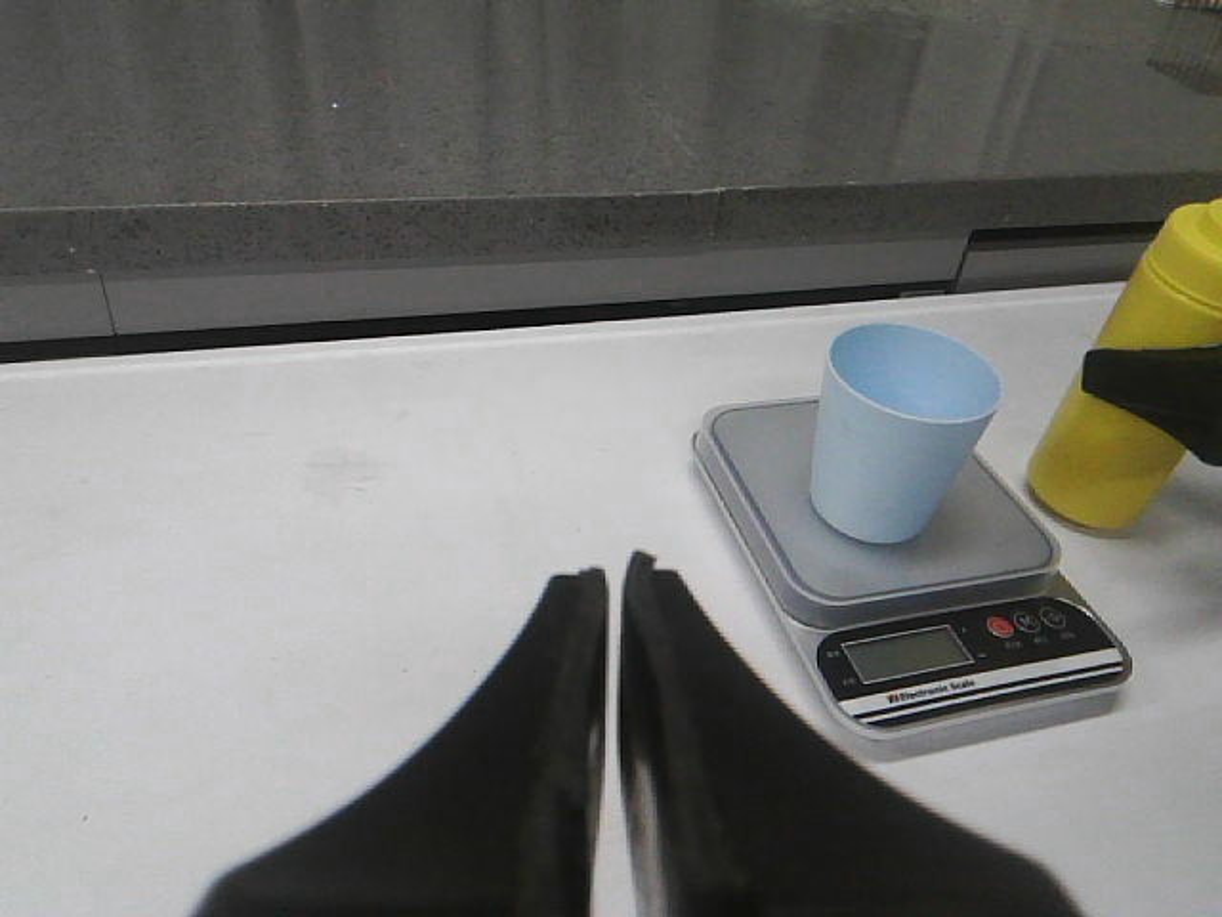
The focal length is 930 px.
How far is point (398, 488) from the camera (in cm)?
49.6
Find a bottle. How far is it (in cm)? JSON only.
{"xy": [1100, 463], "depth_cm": 49.0}
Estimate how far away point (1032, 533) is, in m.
0.46
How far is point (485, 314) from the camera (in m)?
0.63
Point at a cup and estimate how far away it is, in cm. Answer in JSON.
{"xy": [909, 396], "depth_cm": 44.7}
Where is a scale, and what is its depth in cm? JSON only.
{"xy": [951, 625], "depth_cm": 42.2}
